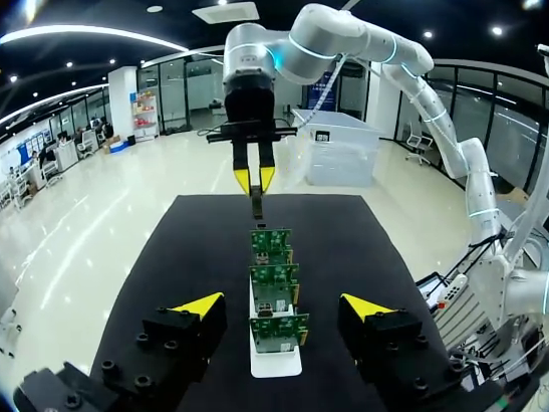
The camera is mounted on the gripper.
The distance from the camera to the point at (348, 388) is 0.7 feet.
The 3D distance between the point at (348, 388) and the point at (397, 126) comes to 20.1 feet.
The camera sees the point at (372, 141) at a depth of 7.7 feet.
From the lens, the point at (162, 87) is about 15.4 feet away.
